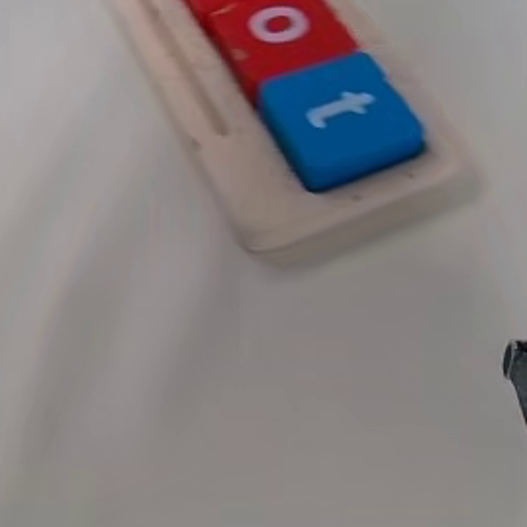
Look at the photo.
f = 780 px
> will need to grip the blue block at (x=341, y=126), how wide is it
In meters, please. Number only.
0.033
